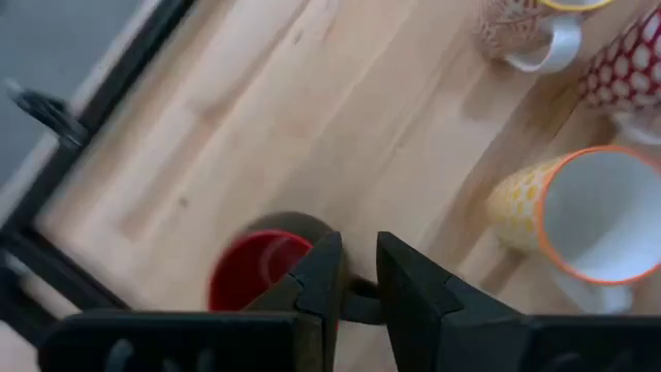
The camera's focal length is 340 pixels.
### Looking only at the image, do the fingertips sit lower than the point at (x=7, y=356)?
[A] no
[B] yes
A

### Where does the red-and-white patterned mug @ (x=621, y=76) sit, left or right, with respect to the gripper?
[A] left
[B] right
B

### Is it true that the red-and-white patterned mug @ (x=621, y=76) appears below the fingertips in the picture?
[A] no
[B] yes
A

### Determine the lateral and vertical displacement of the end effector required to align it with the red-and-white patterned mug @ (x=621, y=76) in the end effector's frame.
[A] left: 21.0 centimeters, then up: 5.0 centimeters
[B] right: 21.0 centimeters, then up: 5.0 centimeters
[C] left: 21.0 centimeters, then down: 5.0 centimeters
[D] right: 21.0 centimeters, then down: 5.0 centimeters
B

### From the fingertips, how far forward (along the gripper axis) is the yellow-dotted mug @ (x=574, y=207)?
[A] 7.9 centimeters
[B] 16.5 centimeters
B

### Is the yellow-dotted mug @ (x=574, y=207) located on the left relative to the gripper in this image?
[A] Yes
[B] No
B

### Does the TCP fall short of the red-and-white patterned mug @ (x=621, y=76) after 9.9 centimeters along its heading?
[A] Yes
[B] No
A

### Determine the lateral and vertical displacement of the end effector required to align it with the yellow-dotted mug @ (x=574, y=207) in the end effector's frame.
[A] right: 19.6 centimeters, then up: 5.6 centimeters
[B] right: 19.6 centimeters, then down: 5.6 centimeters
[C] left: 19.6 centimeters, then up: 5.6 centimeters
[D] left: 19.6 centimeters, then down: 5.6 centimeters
B

